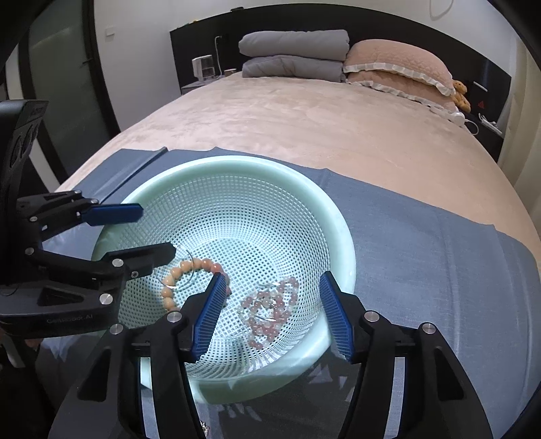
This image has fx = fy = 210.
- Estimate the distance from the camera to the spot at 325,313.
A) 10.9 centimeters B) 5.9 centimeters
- A)
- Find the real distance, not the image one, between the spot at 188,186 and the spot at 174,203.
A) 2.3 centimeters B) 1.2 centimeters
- A)
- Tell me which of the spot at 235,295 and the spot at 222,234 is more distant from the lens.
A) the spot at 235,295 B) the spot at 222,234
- B)
